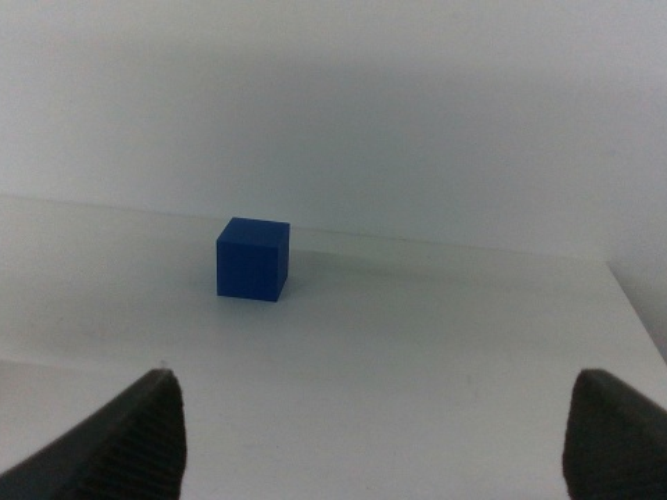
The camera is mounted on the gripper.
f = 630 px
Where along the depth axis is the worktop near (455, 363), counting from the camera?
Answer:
45.7 cm.
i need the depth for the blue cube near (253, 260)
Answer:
50.0 cm.
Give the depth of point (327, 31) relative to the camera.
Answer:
58.4 cm.
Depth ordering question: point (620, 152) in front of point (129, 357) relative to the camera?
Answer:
Nope.
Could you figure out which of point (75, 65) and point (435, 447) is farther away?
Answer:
Point (75, 65).
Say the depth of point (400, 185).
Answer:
63.8 cm.
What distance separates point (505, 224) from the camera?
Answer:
64.3 cm.
